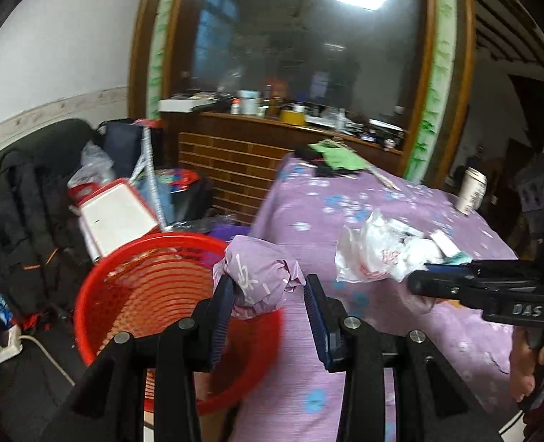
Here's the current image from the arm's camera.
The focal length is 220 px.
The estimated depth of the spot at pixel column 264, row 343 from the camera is 0.176 m.
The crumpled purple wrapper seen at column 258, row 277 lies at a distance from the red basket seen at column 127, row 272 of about 0.200 m.
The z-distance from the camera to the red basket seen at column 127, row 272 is 0.221 m.
